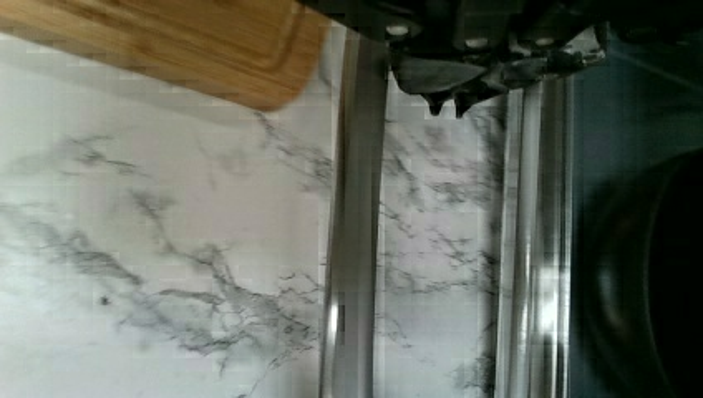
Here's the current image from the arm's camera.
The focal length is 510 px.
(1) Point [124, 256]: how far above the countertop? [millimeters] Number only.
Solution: 0
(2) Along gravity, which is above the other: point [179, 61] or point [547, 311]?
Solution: point [547, 311]
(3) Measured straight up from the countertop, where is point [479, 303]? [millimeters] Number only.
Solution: 0
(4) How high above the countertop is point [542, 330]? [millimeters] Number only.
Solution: 47
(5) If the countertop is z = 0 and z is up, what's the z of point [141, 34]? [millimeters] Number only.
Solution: 19
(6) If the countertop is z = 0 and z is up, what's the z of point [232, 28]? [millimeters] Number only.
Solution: 19
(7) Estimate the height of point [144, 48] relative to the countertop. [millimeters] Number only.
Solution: 19
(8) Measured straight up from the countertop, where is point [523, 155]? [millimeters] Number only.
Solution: 31
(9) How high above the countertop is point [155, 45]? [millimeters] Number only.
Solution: 19
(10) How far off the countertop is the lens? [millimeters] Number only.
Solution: 273
